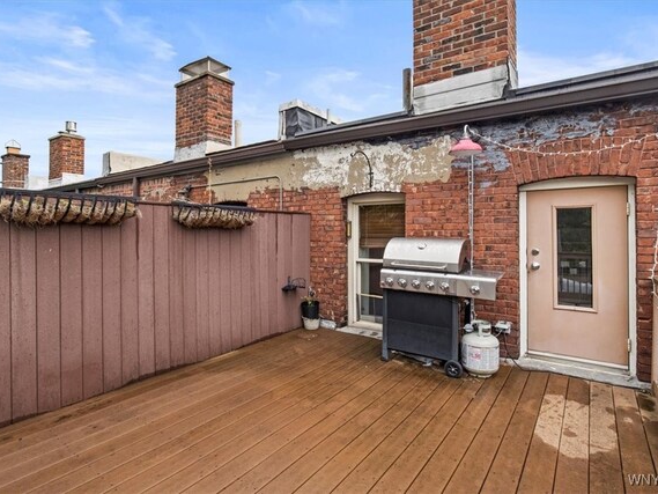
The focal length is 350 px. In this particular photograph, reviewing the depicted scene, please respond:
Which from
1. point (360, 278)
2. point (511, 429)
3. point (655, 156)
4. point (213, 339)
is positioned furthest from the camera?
point (360, 278)

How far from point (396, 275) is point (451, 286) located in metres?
0.55

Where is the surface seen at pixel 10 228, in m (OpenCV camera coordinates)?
(-2.25, -0.13, 2.48)

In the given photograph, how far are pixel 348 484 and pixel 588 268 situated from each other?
120 inches

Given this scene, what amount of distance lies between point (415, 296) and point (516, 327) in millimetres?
1131

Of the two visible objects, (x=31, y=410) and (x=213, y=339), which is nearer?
(x=31, y=410)

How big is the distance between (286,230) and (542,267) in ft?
9.99

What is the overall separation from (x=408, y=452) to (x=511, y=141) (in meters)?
3.10

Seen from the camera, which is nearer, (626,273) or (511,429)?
(511,429)

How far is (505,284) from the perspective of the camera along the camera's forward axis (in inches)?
145

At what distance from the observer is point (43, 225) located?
258 centimetres

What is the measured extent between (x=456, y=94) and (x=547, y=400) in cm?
330

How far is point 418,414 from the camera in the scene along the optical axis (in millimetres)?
2607

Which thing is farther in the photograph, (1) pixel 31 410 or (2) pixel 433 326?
(2) pixel 433 326

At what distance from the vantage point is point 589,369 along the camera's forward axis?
3.34 meters

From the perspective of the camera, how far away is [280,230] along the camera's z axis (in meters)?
4.72

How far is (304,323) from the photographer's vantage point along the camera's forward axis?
16.3 ft

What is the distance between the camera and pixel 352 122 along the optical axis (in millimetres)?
4884

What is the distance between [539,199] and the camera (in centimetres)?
361

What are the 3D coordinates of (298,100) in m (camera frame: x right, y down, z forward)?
(-0.50, -2.43, 5.82)

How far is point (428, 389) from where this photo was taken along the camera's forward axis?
304 centimetres

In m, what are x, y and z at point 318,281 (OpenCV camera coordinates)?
(-0.15, 0.51, 5.15)

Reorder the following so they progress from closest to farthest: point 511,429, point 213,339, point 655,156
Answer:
1. point 511,429
2. point 655,156
3. point 213,339
